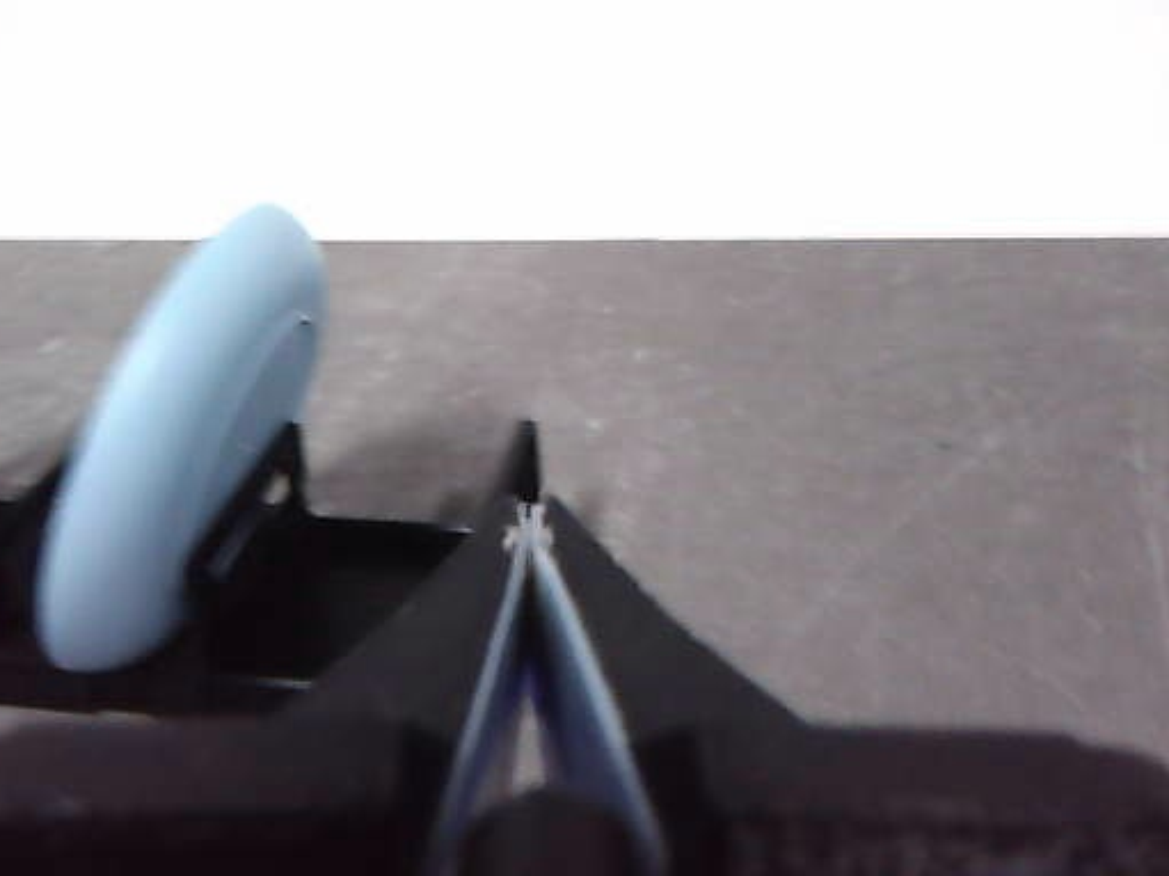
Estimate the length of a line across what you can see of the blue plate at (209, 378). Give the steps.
Actual span ≈ 18.2 cm
Opposite edges: (52, 659), (299, 226)
Apparent span = sqrt((299 - 52)^2 + (659 - 226)^2) = 498 px
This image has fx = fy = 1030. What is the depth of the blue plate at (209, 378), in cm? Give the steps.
Depth = focal length * actual span / apparent span = 1030 * 18.2 / 498 = 37.6 cm
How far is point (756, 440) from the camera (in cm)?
57.3
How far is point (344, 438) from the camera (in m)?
0.61
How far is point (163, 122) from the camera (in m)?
0.89
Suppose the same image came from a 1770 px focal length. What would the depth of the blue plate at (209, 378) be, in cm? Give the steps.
Depth = focal length * actual span / apparent span = 1770 * 18.2 / 498 = 64.7 cm
